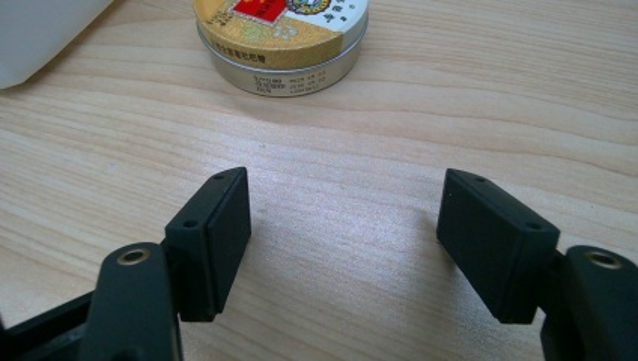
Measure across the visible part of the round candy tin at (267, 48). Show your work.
Real size ≈ 5.8 cm
Opposite edges: (209, 48), (358, 48)
Size in pixels = 358 − 209 = 149 px
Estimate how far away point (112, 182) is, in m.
0.12
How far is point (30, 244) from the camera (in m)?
0.10
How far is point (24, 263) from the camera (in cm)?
10.2
